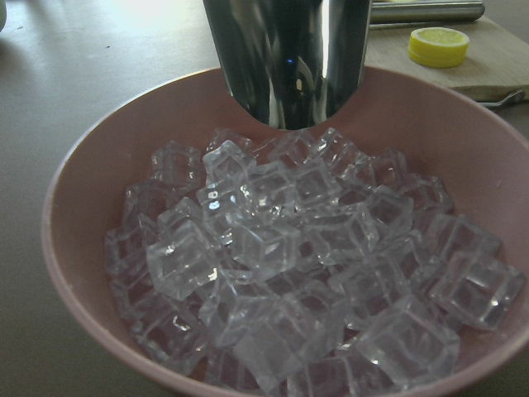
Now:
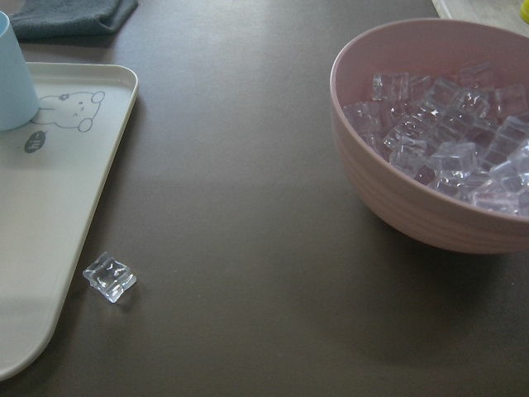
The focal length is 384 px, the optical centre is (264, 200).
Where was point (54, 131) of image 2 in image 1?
out of view
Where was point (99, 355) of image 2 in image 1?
out of view
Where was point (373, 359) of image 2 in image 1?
out of view
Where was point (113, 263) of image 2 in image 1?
out of view
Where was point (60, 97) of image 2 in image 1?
out of view
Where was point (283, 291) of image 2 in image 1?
out of view
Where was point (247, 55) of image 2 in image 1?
hidden
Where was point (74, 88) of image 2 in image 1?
out of view
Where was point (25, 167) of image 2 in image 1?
out of view
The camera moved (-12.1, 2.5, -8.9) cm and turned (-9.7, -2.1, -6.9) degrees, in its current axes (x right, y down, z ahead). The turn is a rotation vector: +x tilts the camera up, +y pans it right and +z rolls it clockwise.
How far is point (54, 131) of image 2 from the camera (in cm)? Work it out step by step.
In image 1: out of view, so can't triangulate
Depth ≈ 35.0 cm
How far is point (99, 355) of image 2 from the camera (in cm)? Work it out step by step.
In image 1: out of view, so can't triangulate
Depth ≈ 23.5 cm
